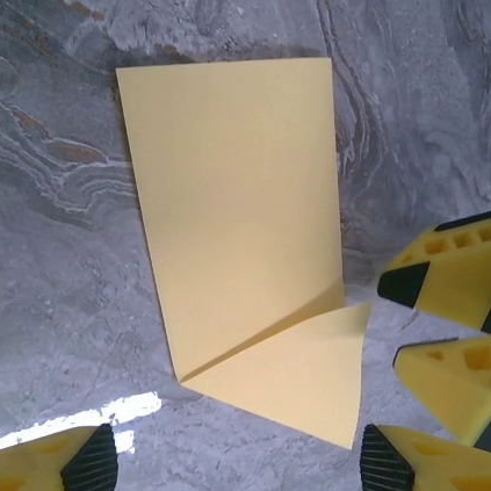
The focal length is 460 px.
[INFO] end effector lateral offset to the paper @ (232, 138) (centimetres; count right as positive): -0.2
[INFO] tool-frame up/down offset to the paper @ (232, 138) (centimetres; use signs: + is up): 4.8
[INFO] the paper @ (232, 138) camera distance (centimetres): 15.6
